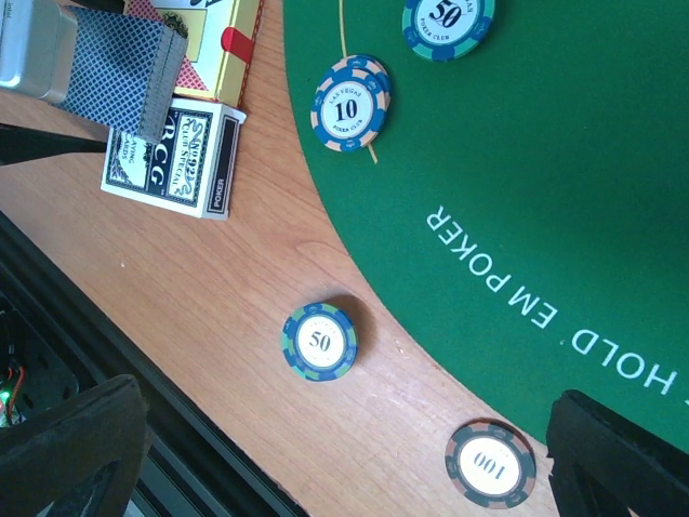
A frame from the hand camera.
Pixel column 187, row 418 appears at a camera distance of 275 mm.
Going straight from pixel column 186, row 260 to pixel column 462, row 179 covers 176 mm.
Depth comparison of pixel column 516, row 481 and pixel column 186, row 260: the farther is pixel column 186, row 260.
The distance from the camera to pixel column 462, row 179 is 196 mm.
